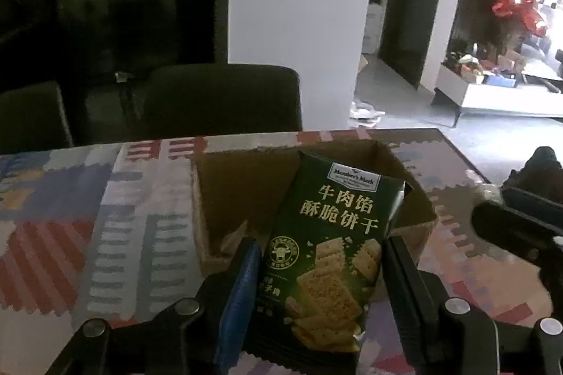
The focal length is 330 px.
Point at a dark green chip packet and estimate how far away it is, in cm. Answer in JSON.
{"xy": [320, 265], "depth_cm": 11.3}
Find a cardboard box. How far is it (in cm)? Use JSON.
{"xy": [237, 188], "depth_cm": 38.7}
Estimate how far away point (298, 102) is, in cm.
73.0
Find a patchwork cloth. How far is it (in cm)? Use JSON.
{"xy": [59, 227], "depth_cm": 40.2}
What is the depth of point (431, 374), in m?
0.07
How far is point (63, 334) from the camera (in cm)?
27.1
